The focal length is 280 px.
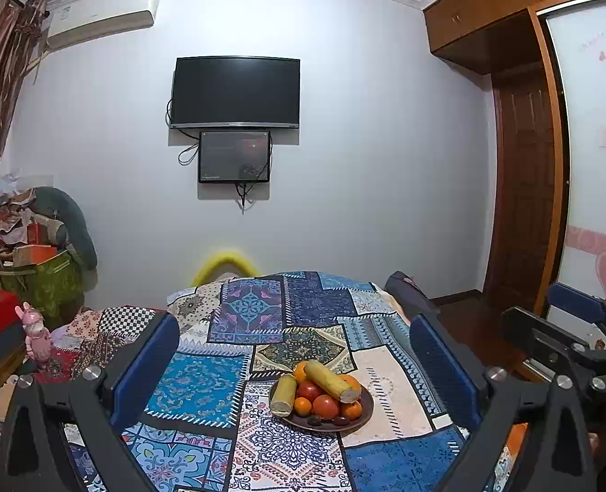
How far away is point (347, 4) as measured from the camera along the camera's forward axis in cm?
139.5

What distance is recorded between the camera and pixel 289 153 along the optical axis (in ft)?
5.15

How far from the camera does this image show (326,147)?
161.3cm

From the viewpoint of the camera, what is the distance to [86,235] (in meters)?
1.28

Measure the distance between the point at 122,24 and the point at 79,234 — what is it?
53.20 inches

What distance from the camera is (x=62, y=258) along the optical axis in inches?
45.19

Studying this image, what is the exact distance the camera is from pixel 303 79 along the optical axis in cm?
148.2

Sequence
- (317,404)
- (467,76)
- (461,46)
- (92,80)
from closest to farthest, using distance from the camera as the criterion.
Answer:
1. (317,404)
2. (92,80)
3. (461,46)
4. (467,76)

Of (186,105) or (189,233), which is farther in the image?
(189,233)

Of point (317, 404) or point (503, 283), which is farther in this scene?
point (503, 283)

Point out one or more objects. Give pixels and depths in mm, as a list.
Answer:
- round dark brown plate (363, 418): 412 mm

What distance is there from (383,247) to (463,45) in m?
1.62

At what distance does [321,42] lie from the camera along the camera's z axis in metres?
1.44

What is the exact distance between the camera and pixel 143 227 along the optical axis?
4.770ft

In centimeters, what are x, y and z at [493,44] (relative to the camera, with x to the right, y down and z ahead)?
(132.7, -135.5, 118.7)

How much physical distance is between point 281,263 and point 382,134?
1.06 meters

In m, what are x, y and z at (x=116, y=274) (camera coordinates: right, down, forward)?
(-1.164, 0.191, 1.464)

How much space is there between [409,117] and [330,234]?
0.99 meters
